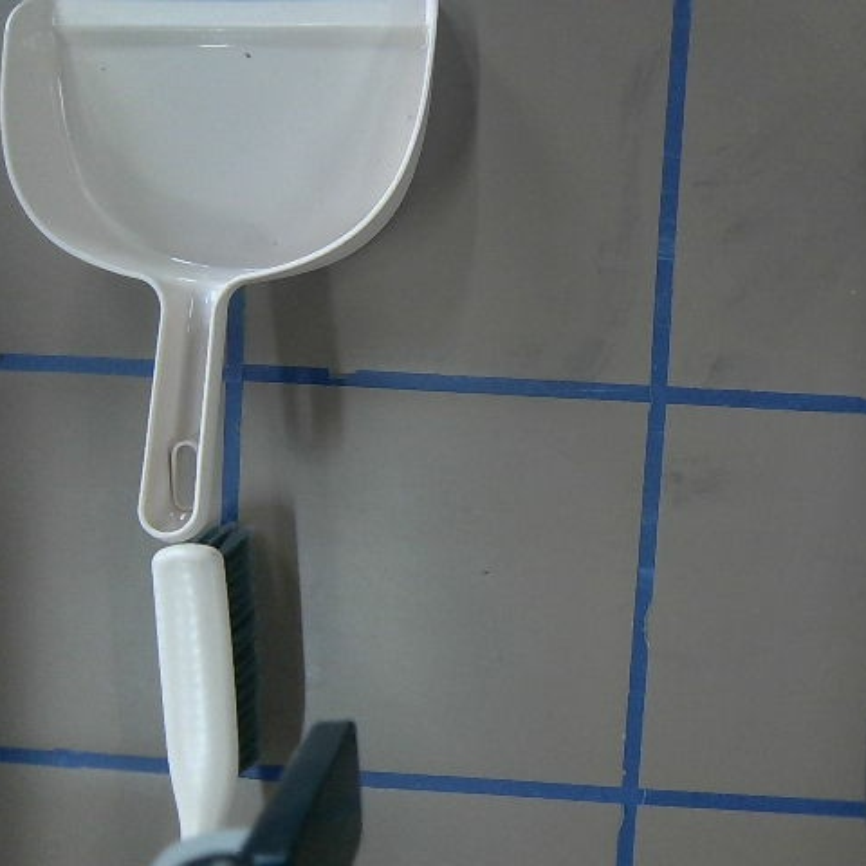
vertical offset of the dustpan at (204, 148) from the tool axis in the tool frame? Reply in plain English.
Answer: In the gripper's own frame, the vertical correction needed to align with the dustpan at (204, 148) is 190 mm up.
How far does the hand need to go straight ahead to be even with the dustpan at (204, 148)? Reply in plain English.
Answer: The axial distance from the jaws to the dustpan at (204, 148) is 331 mm.
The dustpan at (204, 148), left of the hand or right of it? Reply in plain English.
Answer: To center on the dustpan at (204, 148), the arm must translate left.
